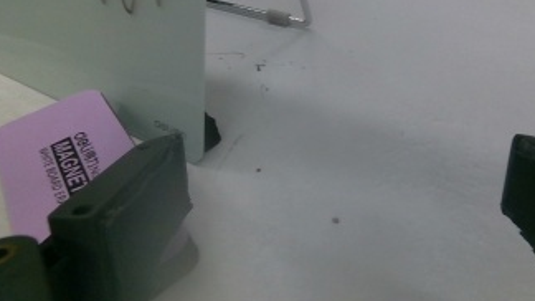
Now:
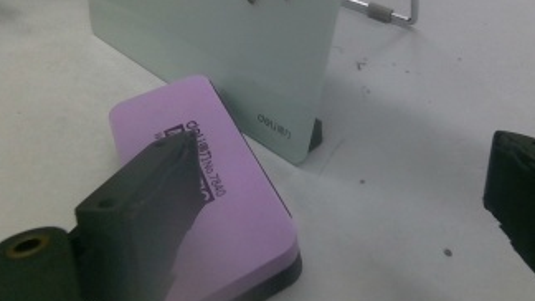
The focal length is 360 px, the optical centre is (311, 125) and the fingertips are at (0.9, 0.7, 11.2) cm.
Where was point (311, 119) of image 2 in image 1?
[201, 117]
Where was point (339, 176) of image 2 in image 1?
[237, 168]
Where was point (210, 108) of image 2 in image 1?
[100, 118]
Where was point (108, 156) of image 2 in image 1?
out of view
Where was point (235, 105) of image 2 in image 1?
[131, 115]
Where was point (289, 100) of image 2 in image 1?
[178, 101]
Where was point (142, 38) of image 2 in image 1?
[34, 63]
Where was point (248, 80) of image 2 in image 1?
[139, 88]
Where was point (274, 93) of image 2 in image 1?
[164, 97]
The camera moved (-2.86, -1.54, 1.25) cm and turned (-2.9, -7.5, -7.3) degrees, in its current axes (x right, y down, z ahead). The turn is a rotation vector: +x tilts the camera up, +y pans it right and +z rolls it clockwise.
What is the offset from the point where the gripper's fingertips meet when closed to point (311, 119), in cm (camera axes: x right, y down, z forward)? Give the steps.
Same point in image 1: (201, 117)
Lens distortion: small
Corrected for the turn = (201, 117) rotated by (2.9, 7.5, 7.3) degrees = (253, 89)
Shift in x = 253 - 311 = -58 px
Pixels from centre = 253 - 311 = -58 px
Depth = (focal length * move right - pixels from centre * move ahead) / shift = (360 * (-2.86) - (-58) * 1.25) / (-58) = (-1029.6 - (-72.5)) / (-58) = -957.1 / (-58) = 16.5 cm
Right of the camera = (x - centre x) * depth / focal length = (311 - 311) * 16.5 / 360 = 0.0 cm
Down from the camera = (y - centre y) * depth / focal length = (119 - 125) * 16.5 / 360 = -0.3 cm
From the fingertips = (right, down, depth) - fingertips = (0.0, -0.3, 16.5) - (0.9, 0.7, 11.2) = (-0.9, -1.0, 5.3) cm
Would the fingertips close on that exact spot? no
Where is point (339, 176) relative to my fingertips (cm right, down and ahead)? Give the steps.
Same point in image 1: (237, 168)
Lens distortion: small
Corrected for the turn = (237, 168) rotated by (2.9, 7.5, 7.3) degrees = (282, 142)
Shift in x = 282 - 339 = -57 px
Pixels from centre = 282 - 311 = -29 px
Depth = (focal length * move right - pixels from centre * move ahead) / shift = (360 * (-2.86) - (-29) * 1.25) / (-57) = (-1029.6 - (-36.25)) / (-57) = -993.35 / (-57) = 17.4 cm
Right of the camera = (x - centre x) * depth / focal length = (339 - 311) * 17.4 / 360 = 1.4 cm
Down from the camera = (y - centre y) * depth / focal length = (176 - 125) * 17.4 / 360 = 2.5 cm
From the fingertips = (right, down, depth) - fingertips = (1.4, 2.5, 17.4) - (0.9, 0.7, 11.2) = (0.5, 1.8, 6.2) cm
Would the fingertips close on that exact spot? no
